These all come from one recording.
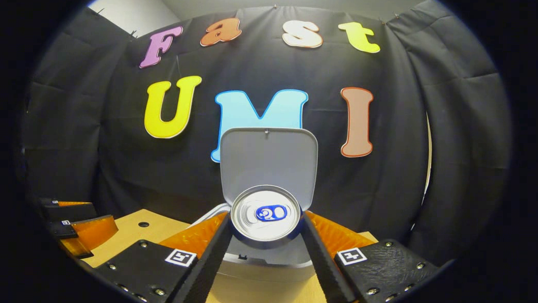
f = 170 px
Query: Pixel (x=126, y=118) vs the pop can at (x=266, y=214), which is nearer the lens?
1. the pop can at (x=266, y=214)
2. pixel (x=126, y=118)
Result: 1
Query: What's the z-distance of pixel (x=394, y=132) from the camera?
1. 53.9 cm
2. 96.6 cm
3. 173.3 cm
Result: 1
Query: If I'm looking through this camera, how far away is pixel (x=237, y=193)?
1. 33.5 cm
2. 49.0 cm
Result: 1
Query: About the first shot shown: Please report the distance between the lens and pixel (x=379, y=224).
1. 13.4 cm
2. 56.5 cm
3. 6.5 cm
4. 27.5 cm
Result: 2
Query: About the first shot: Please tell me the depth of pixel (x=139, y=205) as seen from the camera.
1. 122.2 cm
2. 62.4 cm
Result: 2
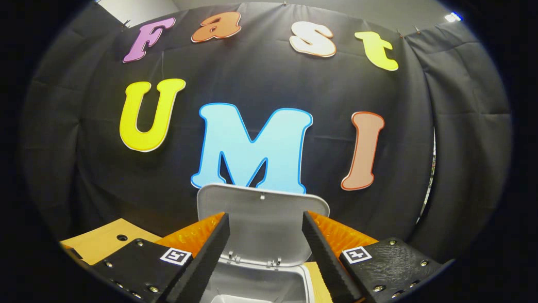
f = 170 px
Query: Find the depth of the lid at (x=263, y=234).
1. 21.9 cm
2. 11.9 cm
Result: 1
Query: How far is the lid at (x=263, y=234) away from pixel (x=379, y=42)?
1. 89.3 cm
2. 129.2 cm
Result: 1
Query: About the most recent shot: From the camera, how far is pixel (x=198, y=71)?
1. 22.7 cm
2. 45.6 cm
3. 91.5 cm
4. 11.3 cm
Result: 2
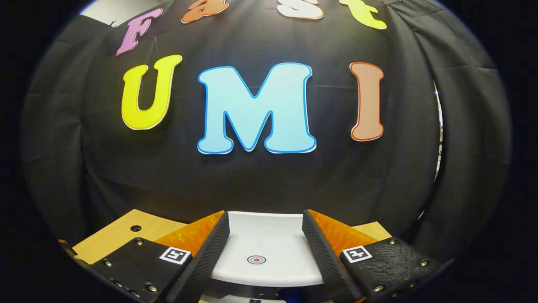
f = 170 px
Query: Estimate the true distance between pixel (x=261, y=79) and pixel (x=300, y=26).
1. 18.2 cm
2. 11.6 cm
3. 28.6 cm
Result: 3
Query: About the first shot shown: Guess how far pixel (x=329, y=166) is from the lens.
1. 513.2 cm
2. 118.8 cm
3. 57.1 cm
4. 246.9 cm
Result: 3
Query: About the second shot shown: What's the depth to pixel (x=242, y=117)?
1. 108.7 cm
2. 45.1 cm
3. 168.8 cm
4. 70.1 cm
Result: 2
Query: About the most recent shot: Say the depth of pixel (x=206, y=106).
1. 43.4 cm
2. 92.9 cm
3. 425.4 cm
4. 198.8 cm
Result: 1
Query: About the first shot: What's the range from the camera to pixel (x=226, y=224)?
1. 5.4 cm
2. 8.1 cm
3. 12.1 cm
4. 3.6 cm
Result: 3
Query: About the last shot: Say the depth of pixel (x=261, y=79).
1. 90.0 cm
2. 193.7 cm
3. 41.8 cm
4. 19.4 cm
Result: 3
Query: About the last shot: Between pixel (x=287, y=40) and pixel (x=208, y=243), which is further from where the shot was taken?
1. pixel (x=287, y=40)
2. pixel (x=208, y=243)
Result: 1
